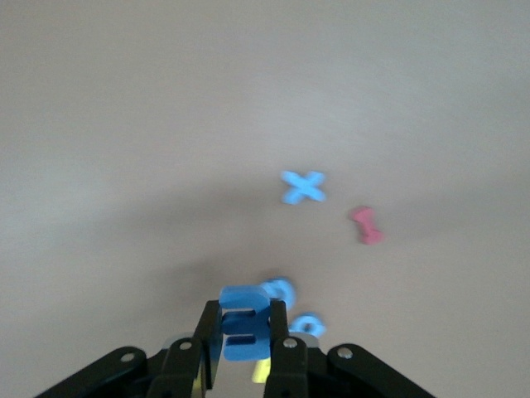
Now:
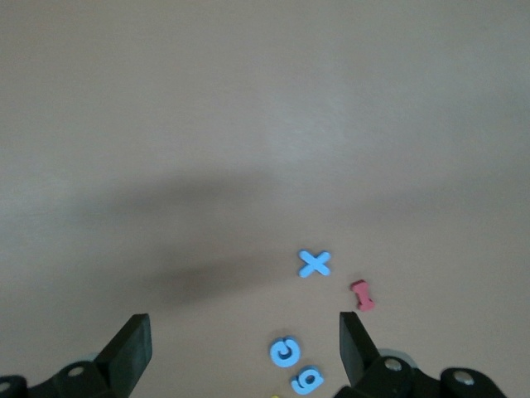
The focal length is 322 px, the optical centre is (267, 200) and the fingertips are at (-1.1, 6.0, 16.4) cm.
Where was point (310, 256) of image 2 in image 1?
[297, 177]
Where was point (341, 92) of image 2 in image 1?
out of view
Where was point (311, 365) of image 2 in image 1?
[309, 311]
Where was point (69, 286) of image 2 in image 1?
out of view
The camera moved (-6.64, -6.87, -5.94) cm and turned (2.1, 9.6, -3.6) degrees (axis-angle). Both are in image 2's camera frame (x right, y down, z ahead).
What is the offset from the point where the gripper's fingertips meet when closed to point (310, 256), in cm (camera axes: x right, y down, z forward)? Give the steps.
Same point in image 1: (297, 177)
Lens distortion: small
Corrected for the turn = (297, 177) rotated by (-2.1, -9.6, 3.6) degrees = (244, 189)
Shift in y = 189 - 256 = -67 px
Pixels from centre = 189 - 200 = -11 px
Depth = (focal length * move down - pixels from centre * move ahead) / shift = (322 * (-6.87) - (-11) * (-5.94)) / (-67) = (-2212.14 - 65.34) / (-67) = -2277.48 / (-67) = 34.0 cm
Right of the camera = (x - centre x) * depth / focal length = (310 - 267) * 34.0 / 322 = 4.5 cm
Down from the camera = (y - centre y) * depth / focal length = (256 - 200) * 34.0 / 322 = 5.9 cm
Offset = (right, down, depth) - fingertips = (4.5, 5.9, 34.0) - (-1.1, 6.0, 16.4) = (5.6, -0.1, 17.6) cm
Would the fingertips close on that exact spot? no
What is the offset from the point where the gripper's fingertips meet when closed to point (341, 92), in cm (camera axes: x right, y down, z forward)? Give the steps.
Same point in image 1: out of view, so can't triangulate
Depth by eye ~ 32.9 cm
Right of the camera ~ 7.7 cm
Down from the camera ~ -11.1 cm
Offset = (right, down, depth) - fingertips = (7.7, -11.1, 32.9) - (-1.1, 6.0, 16.4) = (8.8, -17.1, 16.5) cm
Would the fingertips close on that exact spot? no
